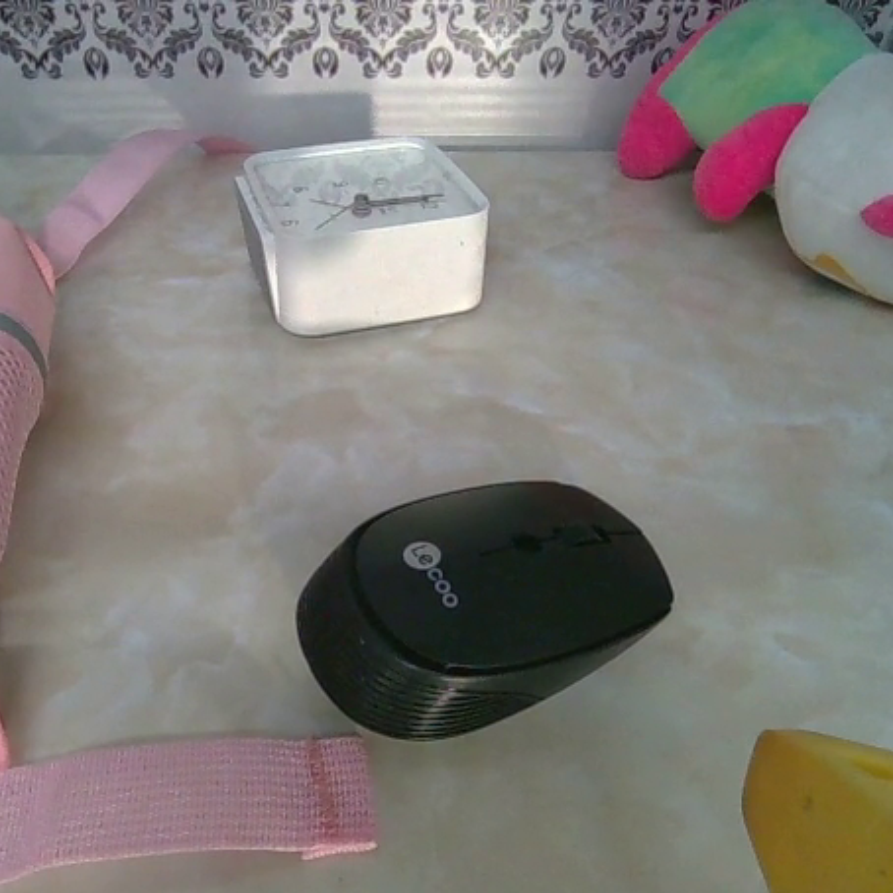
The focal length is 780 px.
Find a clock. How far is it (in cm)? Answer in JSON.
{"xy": [362, 237], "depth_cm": 28.0}
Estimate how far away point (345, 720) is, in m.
0.190
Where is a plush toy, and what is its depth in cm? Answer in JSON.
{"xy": [834, 128], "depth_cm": 29.5}
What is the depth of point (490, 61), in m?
0.404
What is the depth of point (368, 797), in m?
0.176
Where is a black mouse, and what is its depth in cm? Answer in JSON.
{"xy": [484, 600], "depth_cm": 18.0}
